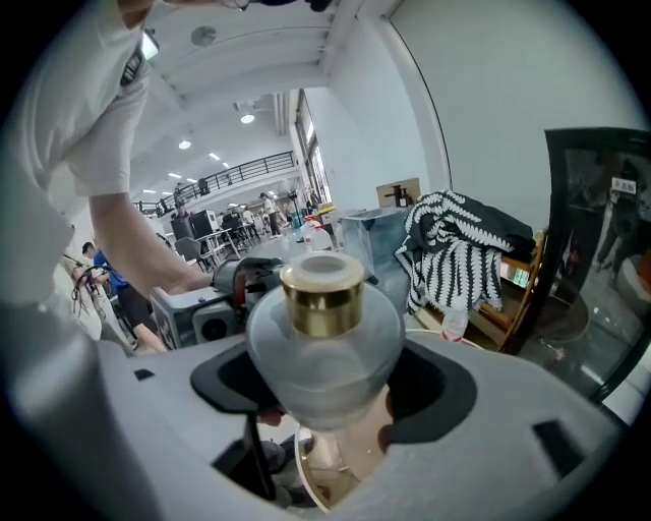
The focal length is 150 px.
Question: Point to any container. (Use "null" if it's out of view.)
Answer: (323,346)

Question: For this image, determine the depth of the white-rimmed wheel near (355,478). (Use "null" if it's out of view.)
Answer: null

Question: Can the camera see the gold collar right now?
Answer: yes

